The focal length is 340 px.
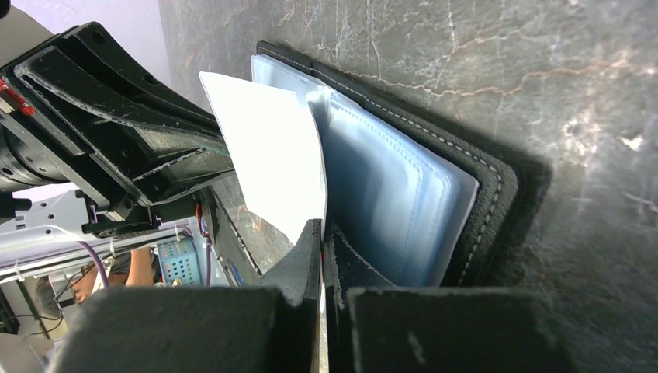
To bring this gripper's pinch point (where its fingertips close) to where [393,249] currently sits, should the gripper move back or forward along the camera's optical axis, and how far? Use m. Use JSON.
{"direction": "back", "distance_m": 0.036}

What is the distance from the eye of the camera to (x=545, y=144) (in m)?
0.068

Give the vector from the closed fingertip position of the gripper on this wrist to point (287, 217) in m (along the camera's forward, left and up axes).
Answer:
(0.038, 0.021, 0.000)

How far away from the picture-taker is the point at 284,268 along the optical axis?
0.091 metres

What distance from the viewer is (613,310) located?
0.064 meters

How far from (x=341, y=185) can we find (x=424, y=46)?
62 millimetres

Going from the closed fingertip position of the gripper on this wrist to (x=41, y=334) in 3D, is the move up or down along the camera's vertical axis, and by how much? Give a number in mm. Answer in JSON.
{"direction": "down", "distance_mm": 324}

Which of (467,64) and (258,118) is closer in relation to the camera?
(467,64)

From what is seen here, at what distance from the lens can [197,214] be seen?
1.630ft

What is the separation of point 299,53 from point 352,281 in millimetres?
114

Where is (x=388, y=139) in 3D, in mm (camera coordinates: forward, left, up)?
(103, -19, 15)

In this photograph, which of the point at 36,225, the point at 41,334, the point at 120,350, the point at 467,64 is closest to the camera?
the point at 120,350

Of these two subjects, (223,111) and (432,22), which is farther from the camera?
(223,111)

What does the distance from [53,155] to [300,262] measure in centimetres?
17.1

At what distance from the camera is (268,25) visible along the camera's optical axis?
0.589 ft

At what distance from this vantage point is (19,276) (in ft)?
2.284

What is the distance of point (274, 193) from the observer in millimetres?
189

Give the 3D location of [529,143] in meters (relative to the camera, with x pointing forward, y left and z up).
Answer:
(0.071, -0.043, 0.009)

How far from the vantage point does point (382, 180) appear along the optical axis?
0.361ft

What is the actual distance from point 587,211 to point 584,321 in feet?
0.077

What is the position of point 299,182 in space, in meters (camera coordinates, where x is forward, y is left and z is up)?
(0.164, 0.013, 0.003)

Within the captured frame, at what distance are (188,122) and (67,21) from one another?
58.9 cm

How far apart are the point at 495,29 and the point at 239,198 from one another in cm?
27.9

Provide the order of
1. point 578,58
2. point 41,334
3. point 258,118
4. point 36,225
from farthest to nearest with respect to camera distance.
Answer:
1. point 41,334
2. point 36,225
3. point 258,118
4. point 578,58

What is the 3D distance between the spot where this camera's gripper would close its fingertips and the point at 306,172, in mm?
26

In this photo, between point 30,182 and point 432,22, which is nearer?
point 432,22

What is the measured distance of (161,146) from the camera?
0.205m
